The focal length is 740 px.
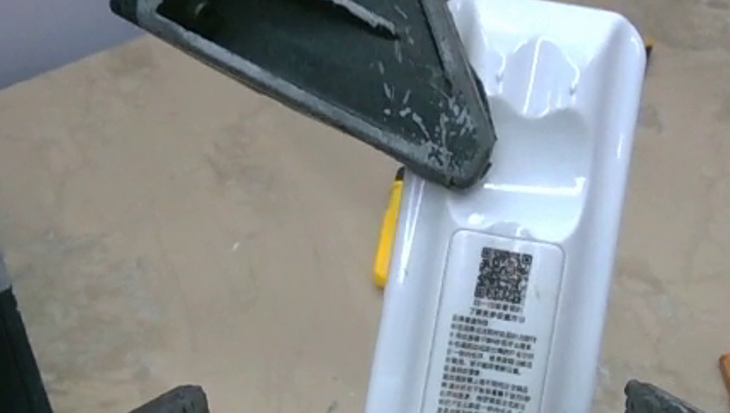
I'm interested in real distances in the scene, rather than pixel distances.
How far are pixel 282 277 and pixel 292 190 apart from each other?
80 millimetres

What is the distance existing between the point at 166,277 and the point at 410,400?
37.8cm

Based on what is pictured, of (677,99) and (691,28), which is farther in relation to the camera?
(691,28)

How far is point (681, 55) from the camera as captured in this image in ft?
1.964

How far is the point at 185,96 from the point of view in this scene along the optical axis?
0.635 m

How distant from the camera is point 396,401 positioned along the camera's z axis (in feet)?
0.507

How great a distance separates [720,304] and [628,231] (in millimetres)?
77

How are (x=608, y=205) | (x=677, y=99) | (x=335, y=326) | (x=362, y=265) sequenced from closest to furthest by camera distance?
(x=608, y=205)
(x=335, y=326)
(x=362, y=265)
(x=677, y=99)

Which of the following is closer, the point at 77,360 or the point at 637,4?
the point at 77,360

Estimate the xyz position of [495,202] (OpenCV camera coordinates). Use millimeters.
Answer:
(28, -1, 155)

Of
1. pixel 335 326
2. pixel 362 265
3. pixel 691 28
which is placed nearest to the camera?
pixel 335 326

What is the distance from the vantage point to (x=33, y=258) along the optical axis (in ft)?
1.743

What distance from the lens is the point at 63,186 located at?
0.578 m

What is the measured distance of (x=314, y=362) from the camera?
444mm

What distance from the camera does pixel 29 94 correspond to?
0.663 meters

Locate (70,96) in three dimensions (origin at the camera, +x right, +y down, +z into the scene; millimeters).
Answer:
(-247, -91, 656)

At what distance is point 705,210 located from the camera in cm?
48.5

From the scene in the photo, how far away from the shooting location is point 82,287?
507 millimetres

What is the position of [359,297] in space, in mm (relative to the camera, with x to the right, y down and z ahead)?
(-3, 59, 474)

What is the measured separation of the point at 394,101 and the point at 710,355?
13.36 inches

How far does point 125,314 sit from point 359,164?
194 millimetres

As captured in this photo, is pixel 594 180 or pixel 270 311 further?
pixel 270 311

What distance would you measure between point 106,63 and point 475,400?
0.610m
